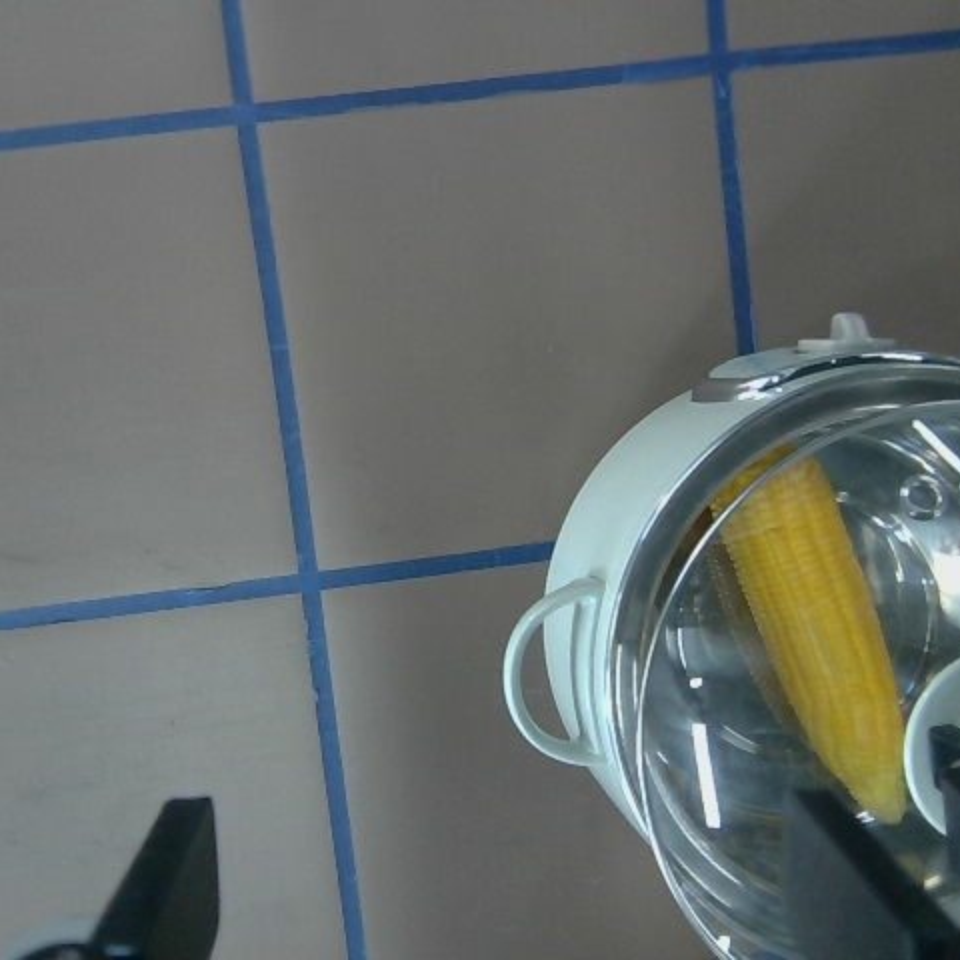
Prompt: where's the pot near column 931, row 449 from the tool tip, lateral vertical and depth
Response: Estimate: 22.1 centimeters to the right, 4.5 centimeters up and 26.6 centimeters forward.

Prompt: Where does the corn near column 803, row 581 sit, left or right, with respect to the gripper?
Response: Right, no doubt.

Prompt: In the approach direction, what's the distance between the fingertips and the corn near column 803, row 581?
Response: 23.3 centimeters in the pointing direction.

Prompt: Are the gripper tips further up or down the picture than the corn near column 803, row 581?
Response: The gripper tips are further down in the picture.

